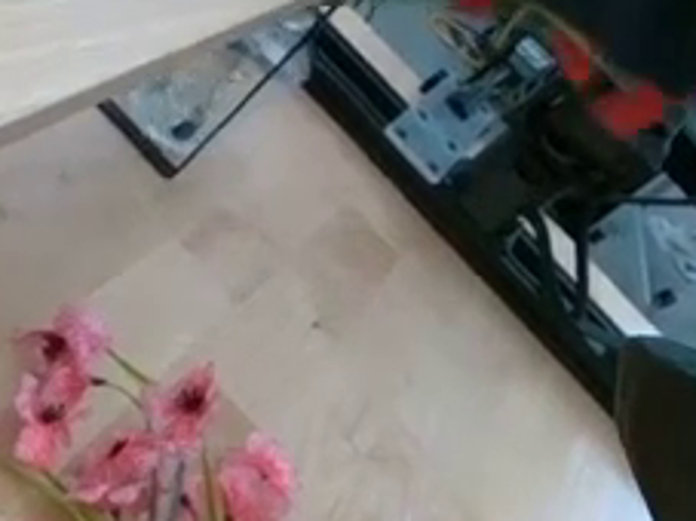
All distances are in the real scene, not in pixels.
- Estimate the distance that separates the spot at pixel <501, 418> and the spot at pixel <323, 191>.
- ~0.167 m
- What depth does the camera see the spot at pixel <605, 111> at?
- ~0.635 m
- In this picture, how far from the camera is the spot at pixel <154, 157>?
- ~0.510 m
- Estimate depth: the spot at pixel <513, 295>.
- ~0.689 m
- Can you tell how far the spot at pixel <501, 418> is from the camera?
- ~0.595 m
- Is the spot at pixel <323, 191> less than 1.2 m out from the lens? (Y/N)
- Y
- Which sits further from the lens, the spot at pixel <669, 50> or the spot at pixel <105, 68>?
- The spot at pixel <669, 50>
